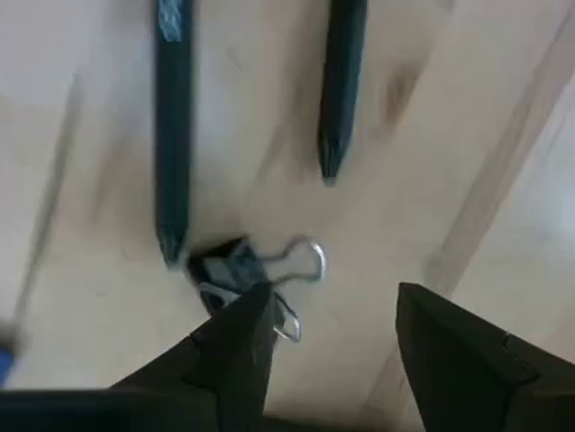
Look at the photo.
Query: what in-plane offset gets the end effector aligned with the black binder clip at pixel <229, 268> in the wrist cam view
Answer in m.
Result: 0.033 m left, 0.001 m up
